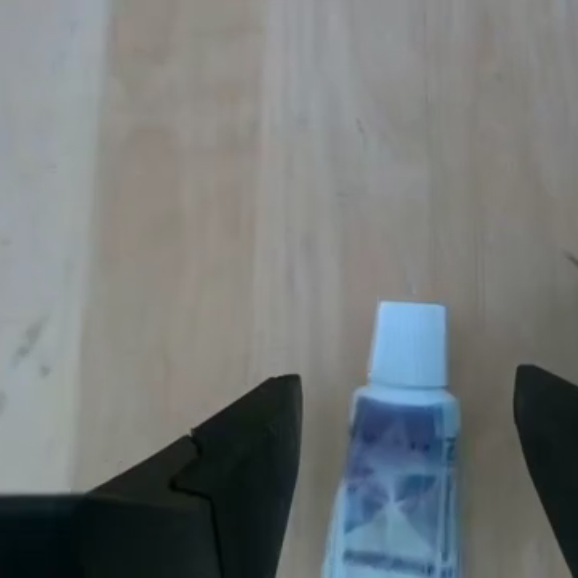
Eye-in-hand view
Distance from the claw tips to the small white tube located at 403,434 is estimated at 0.01 meters.
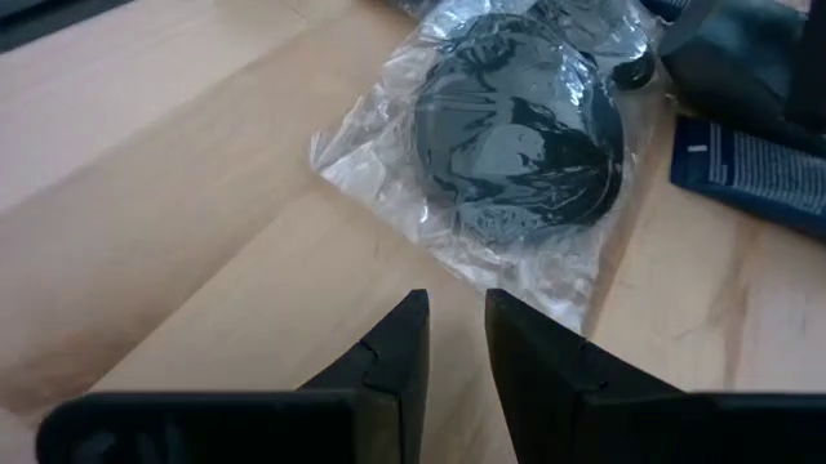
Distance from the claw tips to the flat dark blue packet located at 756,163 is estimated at 0.15 meters.
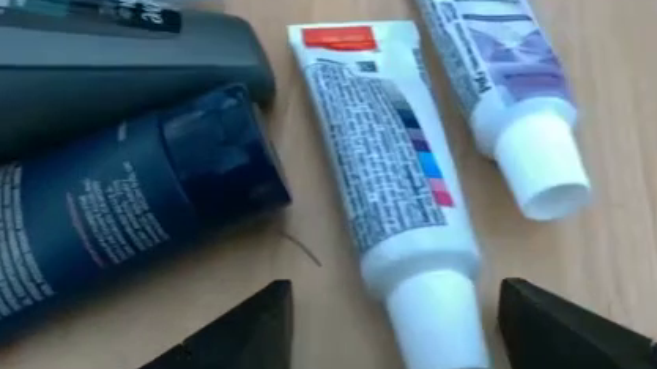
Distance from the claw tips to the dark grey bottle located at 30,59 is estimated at 0.09 meters.
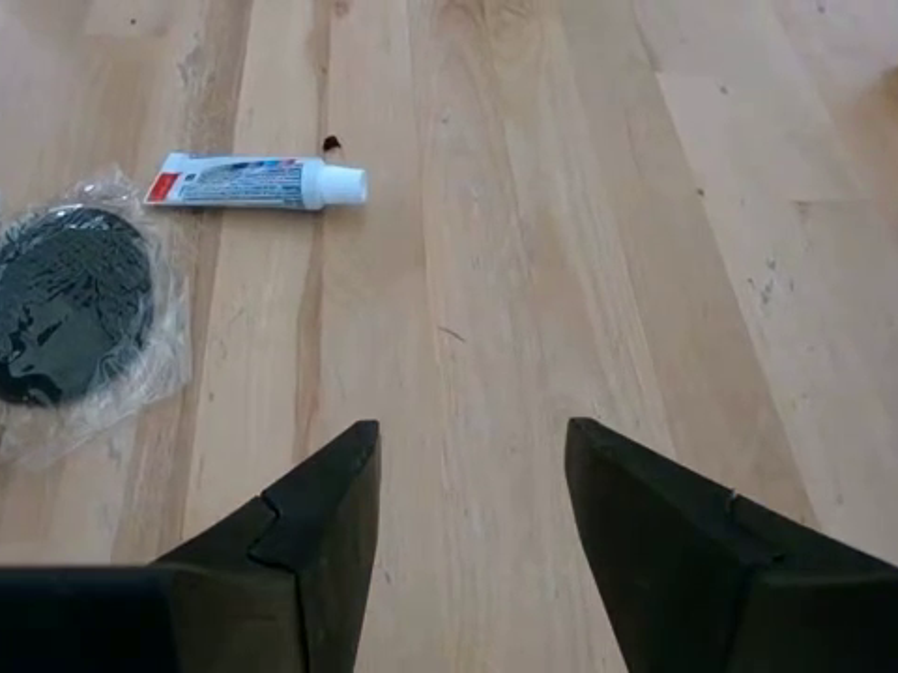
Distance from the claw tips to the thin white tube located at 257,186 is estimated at 0.21 meters.
